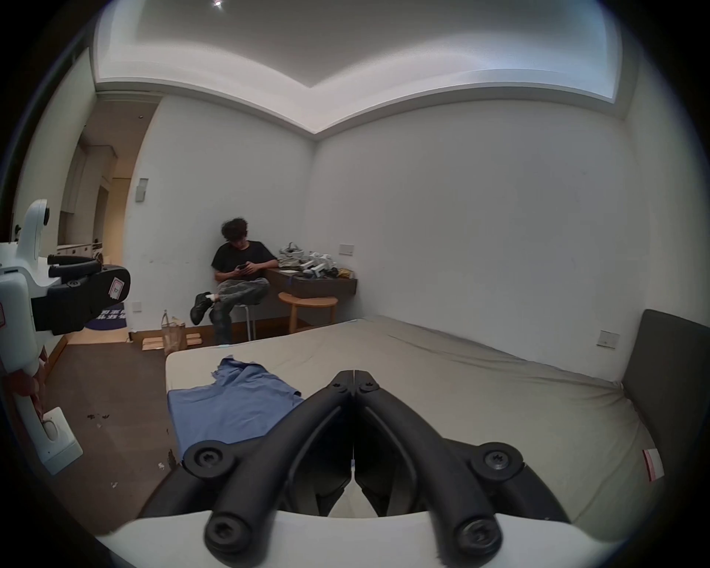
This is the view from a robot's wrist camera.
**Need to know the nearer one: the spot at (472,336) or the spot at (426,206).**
The spot at (472,336).

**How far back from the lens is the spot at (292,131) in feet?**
About 6.5 feet.

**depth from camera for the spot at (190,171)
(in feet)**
About 4.4 feet.

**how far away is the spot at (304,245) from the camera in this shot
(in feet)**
About 7.9 feet.

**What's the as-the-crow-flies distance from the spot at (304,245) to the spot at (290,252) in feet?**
About 1.2 feet.

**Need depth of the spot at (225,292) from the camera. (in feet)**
About 4.1 feet.

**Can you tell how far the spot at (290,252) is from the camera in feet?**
About 6.8 feet.

